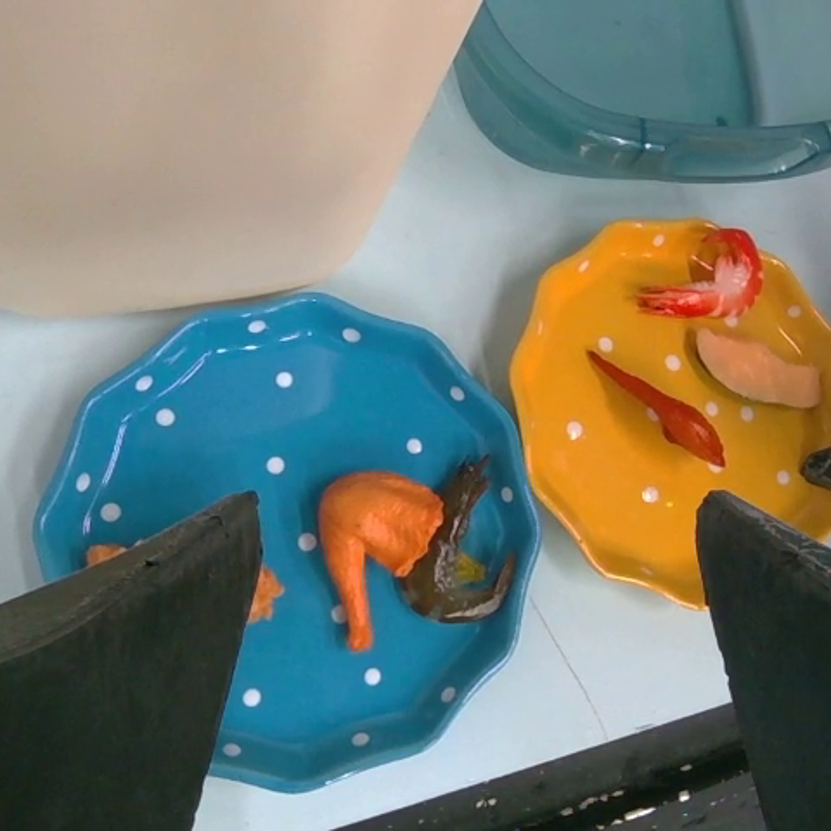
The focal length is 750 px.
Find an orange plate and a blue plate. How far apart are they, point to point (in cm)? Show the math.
Orange plate: pixel (610, 468), depth ≈ 36.7 cm
Blue plate: pixel (298, 390), depth ≈ 32.8 cm
Difference in the image plane ≈ 14.8 cm
Depth difference = 36.7 - 32.8 = 3.9 cm
Distance = sqrt(difference in the image plane^2 + depth difference^2) = sqrt(14.8^2 + 3.9^2) = 15.3 cm
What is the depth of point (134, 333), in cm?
32.1
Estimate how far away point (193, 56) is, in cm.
14.7
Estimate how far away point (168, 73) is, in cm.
15.1
